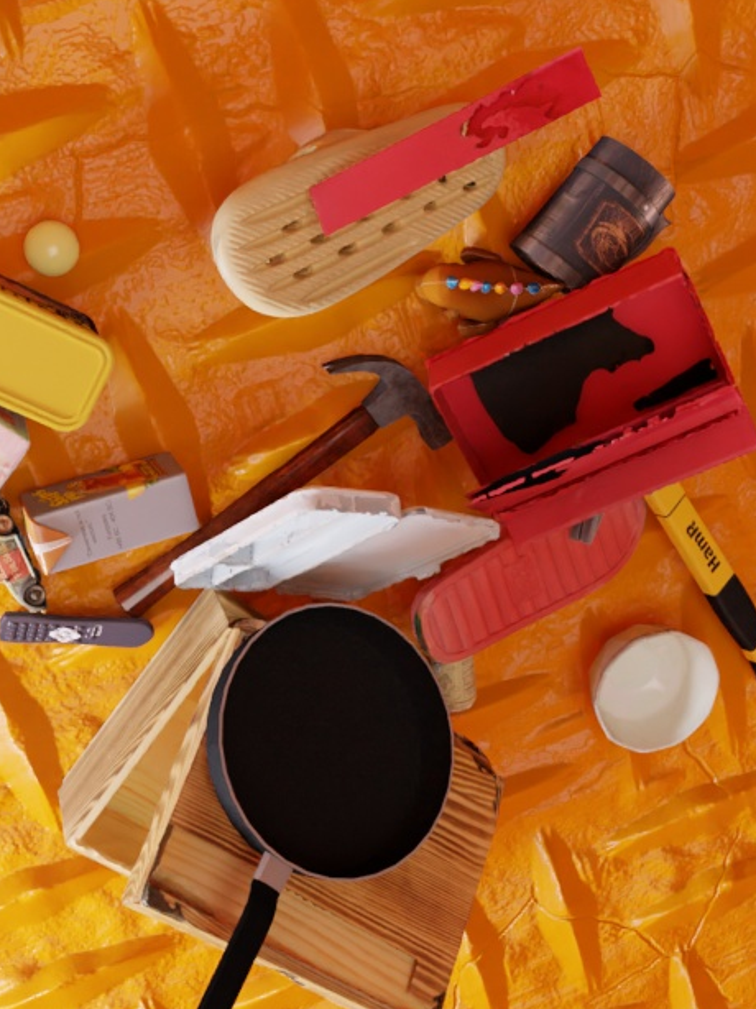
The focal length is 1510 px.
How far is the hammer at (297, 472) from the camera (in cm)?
121.2
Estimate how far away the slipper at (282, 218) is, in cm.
112.2
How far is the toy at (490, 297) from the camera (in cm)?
115.3
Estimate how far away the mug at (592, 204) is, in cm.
118.2
